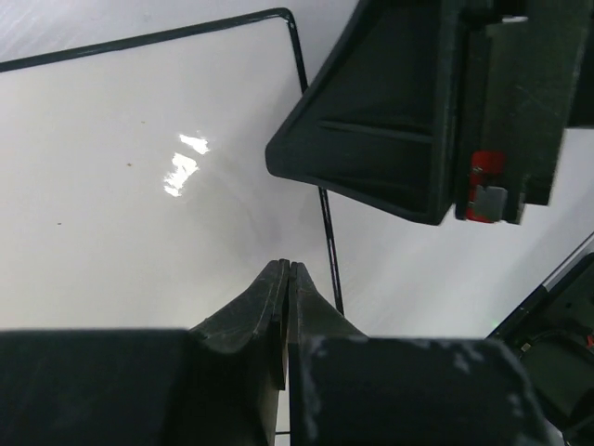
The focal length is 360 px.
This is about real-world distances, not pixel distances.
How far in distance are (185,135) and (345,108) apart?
0.11 meters

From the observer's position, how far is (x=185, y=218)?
0.20 metres

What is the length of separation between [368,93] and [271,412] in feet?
0.29

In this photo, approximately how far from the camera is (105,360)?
33 millimetres

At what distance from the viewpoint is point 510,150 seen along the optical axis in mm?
81

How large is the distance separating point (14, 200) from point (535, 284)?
1.163 ft

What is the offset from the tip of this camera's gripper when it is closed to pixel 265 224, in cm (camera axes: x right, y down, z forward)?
(-1.6, -1.8, 6.6)

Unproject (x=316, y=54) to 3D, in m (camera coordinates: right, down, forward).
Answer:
(0.008, -0.092, 0.192)

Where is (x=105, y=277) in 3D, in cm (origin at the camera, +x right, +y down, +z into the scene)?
(-11.0, 2.9, 20.3)

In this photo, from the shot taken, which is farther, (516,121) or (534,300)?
(534,300)

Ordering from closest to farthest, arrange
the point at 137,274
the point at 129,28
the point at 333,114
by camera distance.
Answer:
the point at 333,114
the point at 129,28
the point at 137,274

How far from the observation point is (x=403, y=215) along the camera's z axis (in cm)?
10.6

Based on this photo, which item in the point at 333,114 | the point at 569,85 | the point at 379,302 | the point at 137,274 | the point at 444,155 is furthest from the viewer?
the point at 379,302

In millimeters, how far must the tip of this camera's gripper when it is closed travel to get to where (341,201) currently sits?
84

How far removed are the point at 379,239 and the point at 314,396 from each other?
21.1 centimetres

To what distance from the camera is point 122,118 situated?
181 millimetres

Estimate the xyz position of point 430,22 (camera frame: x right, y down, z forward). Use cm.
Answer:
(3.2, -5.0, 8.8)

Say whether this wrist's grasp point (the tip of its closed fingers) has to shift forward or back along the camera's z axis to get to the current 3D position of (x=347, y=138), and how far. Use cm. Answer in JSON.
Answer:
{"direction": "back", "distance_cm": 3.0}

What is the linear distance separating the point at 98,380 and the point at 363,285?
8.80 inches

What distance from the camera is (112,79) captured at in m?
0.17

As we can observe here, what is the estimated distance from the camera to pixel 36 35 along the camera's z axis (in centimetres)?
16.3

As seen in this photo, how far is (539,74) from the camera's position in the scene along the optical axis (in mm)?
72

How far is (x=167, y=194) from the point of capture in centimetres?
19.8

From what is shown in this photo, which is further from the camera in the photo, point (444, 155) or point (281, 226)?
point (281, 226)

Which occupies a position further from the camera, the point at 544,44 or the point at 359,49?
the point at 359,49

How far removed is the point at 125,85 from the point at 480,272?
26.0 centimetres

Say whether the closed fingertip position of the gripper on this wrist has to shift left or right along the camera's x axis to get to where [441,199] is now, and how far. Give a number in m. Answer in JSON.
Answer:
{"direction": "right", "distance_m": 0.041}
